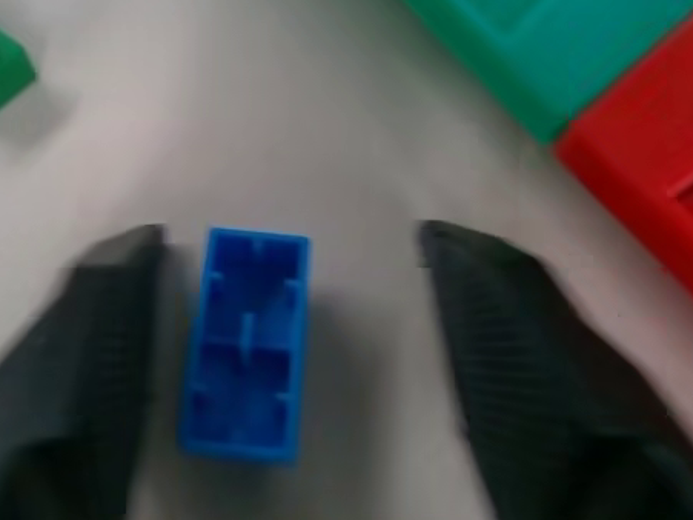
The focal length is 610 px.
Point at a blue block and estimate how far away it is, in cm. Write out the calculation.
Pixel: (245, 371)
Opposite edges: (237, 459), (255, 232)
Size in the image = sqrt((255 - 237)^2 + (459 - 232)^2) = 228 px
Real size ≈ 3.2 cm
Distance = focal length * real size / size in the image = 610 * 3.2 / 228 = 8.6 cm
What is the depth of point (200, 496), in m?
0.084
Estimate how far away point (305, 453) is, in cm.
8.7
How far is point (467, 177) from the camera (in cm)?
10.6
